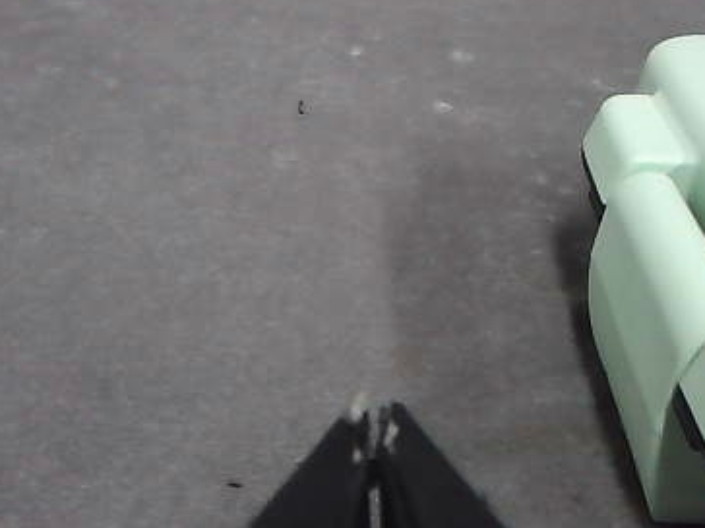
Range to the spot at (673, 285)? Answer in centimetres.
approximately 22.8 centimetres
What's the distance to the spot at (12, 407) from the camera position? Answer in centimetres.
approximately 27.8 centimetres
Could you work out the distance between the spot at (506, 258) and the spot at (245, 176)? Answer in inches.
approximately 4.8 inches
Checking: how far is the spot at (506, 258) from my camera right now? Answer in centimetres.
approximately 35.4 centimetres
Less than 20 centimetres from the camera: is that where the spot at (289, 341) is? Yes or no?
no
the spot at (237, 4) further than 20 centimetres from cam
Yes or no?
yes
